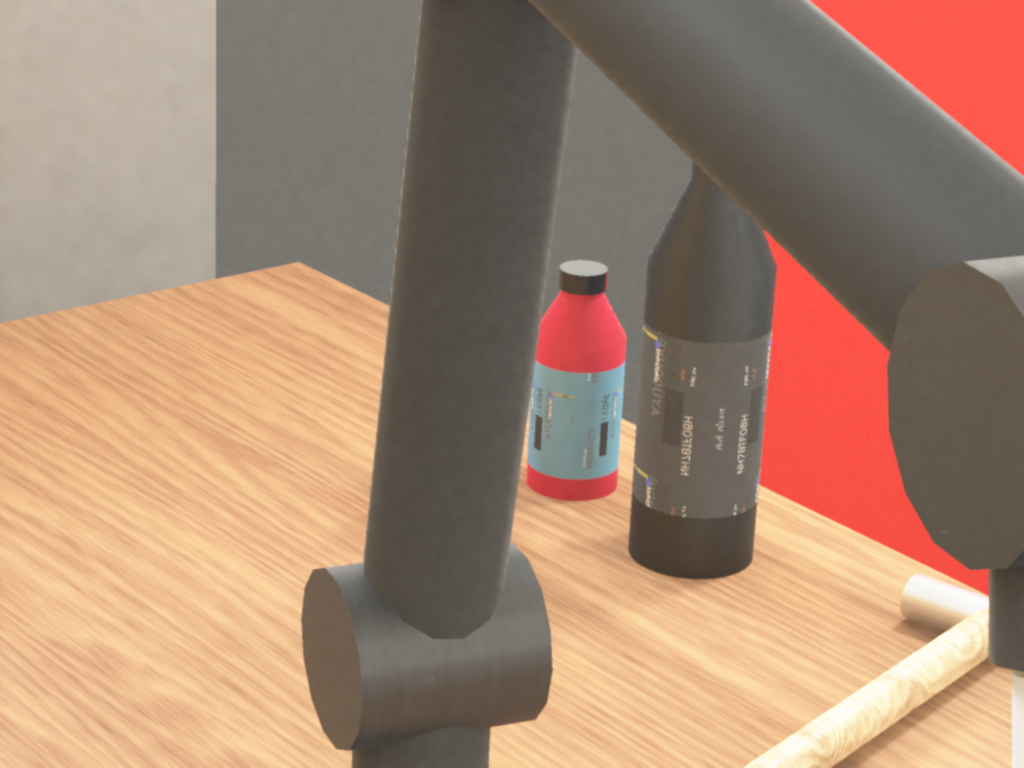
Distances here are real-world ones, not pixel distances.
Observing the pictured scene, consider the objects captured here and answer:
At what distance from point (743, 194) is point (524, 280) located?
0.248 meters

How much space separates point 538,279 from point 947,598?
21.31 inches

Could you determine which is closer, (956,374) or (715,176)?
(956,374)

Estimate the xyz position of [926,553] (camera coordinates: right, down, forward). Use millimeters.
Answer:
(482, 197, 3062)

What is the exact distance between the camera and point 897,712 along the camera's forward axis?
1.392 m

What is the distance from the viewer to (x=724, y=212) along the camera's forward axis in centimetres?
150.1

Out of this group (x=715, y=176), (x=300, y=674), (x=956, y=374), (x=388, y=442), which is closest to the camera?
(x=956, y=374)

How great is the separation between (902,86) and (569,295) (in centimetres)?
86.2

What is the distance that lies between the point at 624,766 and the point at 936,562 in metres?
1.752

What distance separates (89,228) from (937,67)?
115.1 cm

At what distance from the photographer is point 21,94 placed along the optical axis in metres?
2.034

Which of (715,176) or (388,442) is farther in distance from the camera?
(388,442)

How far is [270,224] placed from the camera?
488.8 cm

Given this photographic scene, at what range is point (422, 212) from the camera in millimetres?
1023

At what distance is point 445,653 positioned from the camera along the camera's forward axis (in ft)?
3.669

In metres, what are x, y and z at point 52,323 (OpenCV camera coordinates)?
(-0.336, -0.044, 1.926)

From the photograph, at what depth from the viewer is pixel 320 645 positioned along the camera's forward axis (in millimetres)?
1153

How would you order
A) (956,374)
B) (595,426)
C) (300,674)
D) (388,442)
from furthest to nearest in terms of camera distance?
1. (595,426)
2. (300,674)
3. (388,442)
4. (956,374)

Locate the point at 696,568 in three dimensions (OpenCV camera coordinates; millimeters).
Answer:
(110, 110, 1564)

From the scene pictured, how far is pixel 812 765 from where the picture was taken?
1.329 meters

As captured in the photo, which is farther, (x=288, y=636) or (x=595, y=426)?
(x=595, y=426)

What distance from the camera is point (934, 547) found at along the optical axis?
3.050 meters

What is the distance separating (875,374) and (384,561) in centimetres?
202.1
